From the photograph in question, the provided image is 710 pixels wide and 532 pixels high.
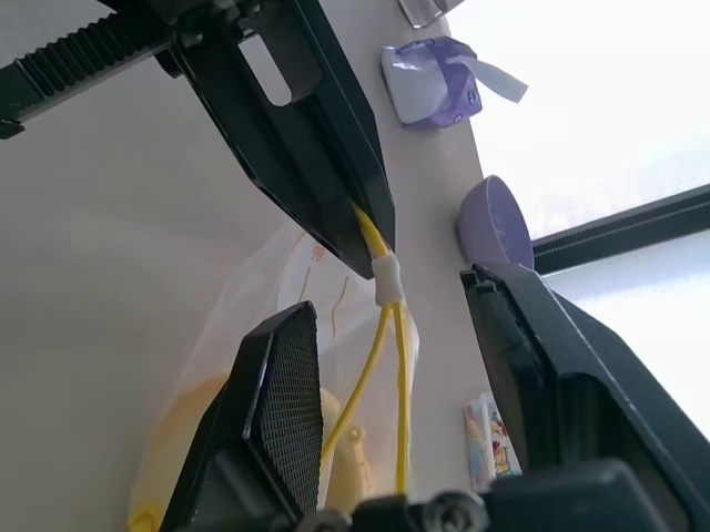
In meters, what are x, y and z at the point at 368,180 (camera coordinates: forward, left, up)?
(0.112, -0.005, 0.022)

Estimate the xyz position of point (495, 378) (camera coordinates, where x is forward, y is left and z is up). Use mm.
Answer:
(73, -25, -19)

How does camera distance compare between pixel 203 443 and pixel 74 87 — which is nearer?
pixel 203 443

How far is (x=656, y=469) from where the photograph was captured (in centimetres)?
5.8

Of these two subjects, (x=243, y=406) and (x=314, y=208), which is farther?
(x=314, y=208)

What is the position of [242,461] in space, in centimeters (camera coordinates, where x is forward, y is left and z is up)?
(6.5, 1.6, -2.9)

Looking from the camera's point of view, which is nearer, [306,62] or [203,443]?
[203,443]

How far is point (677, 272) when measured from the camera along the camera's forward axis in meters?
0.688

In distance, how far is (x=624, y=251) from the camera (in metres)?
0.724

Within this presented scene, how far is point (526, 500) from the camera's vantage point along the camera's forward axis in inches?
2.19

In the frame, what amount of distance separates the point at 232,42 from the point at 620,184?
2.666ft

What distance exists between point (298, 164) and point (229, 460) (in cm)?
7.0

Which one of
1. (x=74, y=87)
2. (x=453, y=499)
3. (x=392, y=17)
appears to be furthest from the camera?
(x=392, y=17)

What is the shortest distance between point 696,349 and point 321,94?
2.708ft

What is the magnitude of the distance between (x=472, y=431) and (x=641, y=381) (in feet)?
1.209

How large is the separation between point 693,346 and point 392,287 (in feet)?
2.602

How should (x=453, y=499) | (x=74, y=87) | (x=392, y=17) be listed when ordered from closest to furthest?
1. (x=453, y=499)
2. (x=74, y=87)
3. (x=392, y=17)

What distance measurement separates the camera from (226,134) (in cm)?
10.4

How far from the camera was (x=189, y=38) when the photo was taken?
0.324 ft

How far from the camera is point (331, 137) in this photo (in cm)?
10.7

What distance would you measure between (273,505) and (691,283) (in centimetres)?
82.2

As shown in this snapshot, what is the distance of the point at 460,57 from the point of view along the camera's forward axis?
0.455 metres

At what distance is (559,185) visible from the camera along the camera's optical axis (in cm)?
78.2
